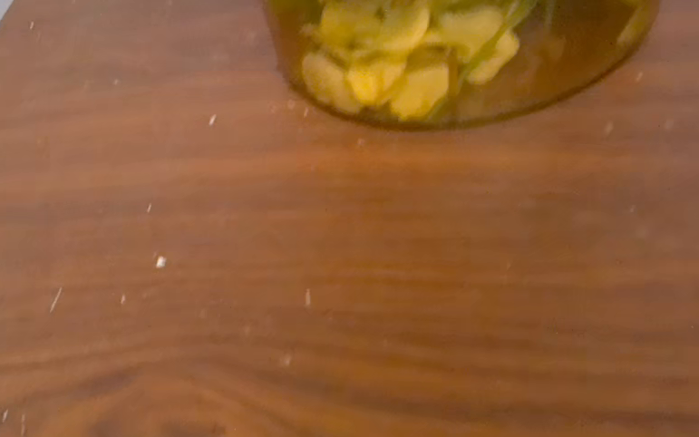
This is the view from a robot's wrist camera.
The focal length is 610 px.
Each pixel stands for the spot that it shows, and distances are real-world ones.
Can you estimate how far pixel (95,335) is from pixel (130,39)? Answer in a sentence. The estimated distance from pixel (95,335) to pixel (130,39) is 170 mm.
Pixel (130,39) vs pixel (486,144): is the first one nearer the camera? Yes or no? No
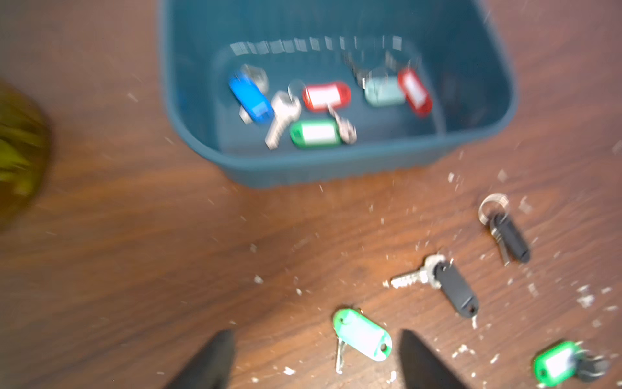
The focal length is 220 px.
Can you estimate how far pixel (541,60) is from pixel (559,356)? Answer in a sentence. The estimated distance from pixel (541,60) to pixel (559,356) is 323 mm.
Pixel (491,182) vs pixel (493,83): is the first one nearer the camera? Yes or no? No
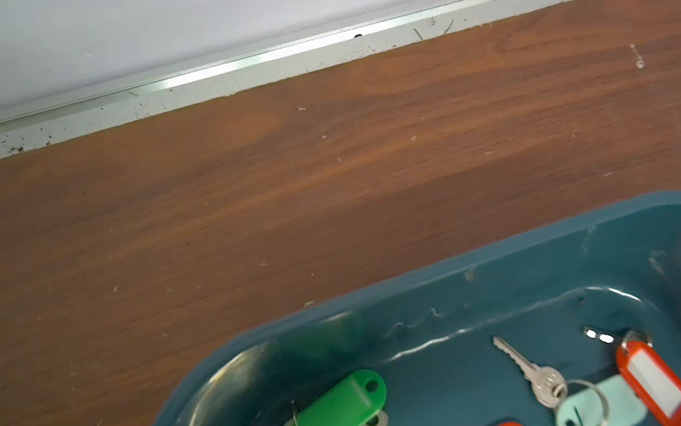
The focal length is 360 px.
Can you estimate how far pixel (301,110) is from pixel (666,45)? Answer in a sentence. The estimated distance from pixel (301,110) to pixel (666,45) is 260 mm.
Pixel (610,410) vs pixel (564,36): is the first one nearer the camera? Yes or no? Yes
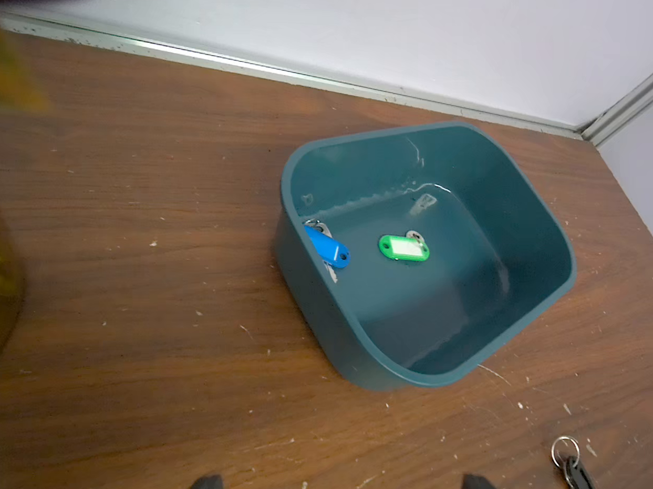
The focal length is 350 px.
Can you estimate how far pixel (235,434) is from pixel (578,313)? Answer in a sentence. The estimated distance from pixel (235,434) to pixel (578,313) is 386 mm.
Pixel (497,149) vs pixel (235,434): is the first one nearer the camera? Yes or no? No
